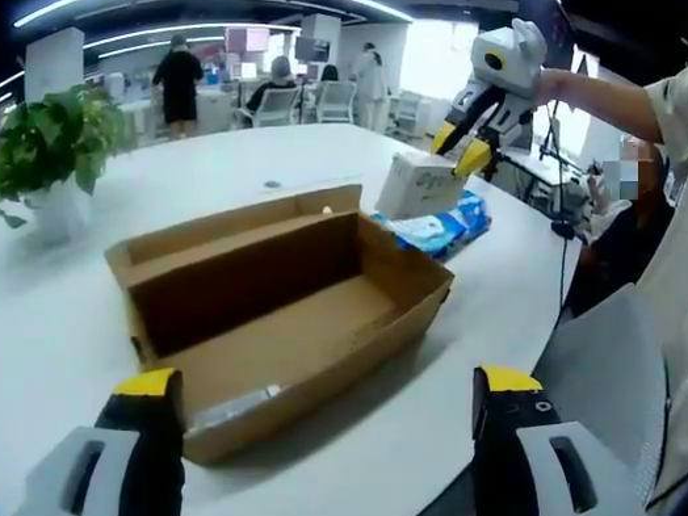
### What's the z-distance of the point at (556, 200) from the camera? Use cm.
About 167.8 centimetres.

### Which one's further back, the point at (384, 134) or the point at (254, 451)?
Looks like the point at (384, 134).

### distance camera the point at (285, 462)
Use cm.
Around 18.5 centimetres.

